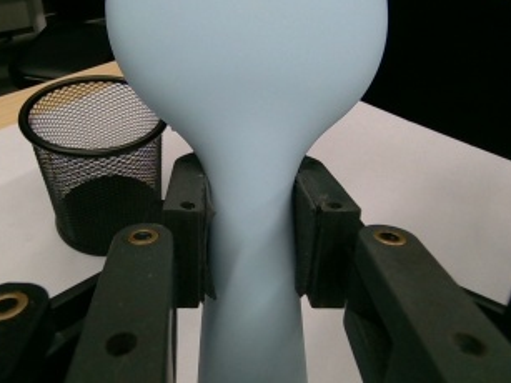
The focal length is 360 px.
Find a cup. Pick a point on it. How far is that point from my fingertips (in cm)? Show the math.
Where the fingertips would meet: at (253, 189), depth: about 11.2 cm
Cup: at (92, 129), depth: about 27.1 cm
Forward = object depth - fingertip depth = 27.1 - 11.2 = 15.9 cm
Right of the fingertips: about -10.7 cm
Down from the fingertips: about -4.3 cm
Total distance = sqrt(forward^2 + right^2 + down^2) = sqrt(15.9^2 + (-10.7)^2 + (-4.3)^2) = 19.6 cm
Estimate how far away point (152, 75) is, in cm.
9.2
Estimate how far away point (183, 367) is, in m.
0.210
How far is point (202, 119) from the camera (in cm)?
9.4
